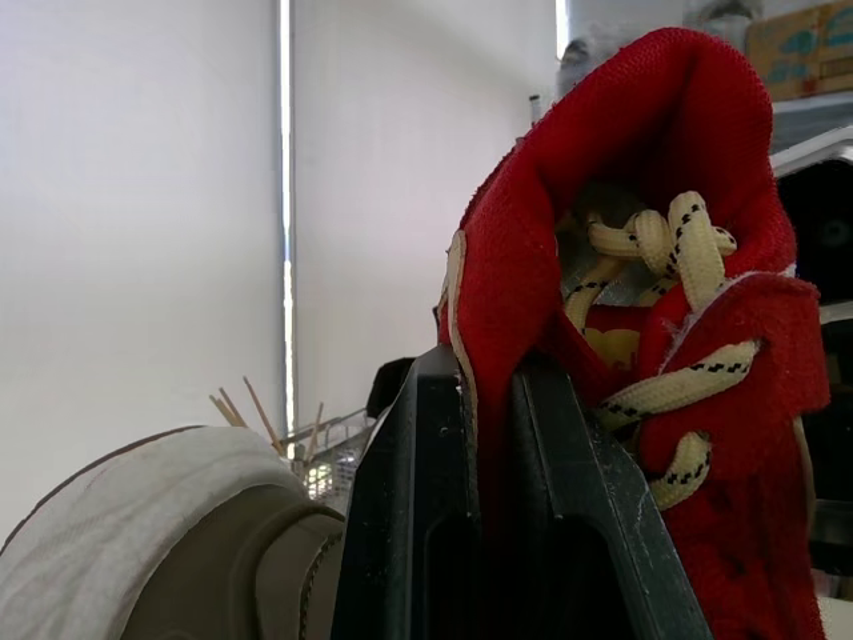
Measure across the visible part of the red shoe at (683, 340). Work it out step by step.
True size ≈ 5.1 cm
Endpoints: (462, 367), (818, 324)
Apparent size = √((818 − 462)² + (367 − 324)²) = 359 px
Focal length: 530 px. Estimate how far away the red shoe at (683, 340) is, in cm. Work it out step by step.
Distance = focal length × true size ÷ apparent size = 530 × 5.1 ÷ 359 = 7.5 cm
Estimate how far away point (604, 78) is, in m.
0.08
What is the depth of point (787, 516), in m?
0.08
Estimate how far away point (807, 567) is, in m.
0.08
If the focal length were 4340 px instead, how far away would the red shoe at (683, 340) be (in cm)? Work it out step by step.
Distance = focal length × true size ÷ apparent size = 4340 × 5.1 ÷ 359 = 61.7 cm
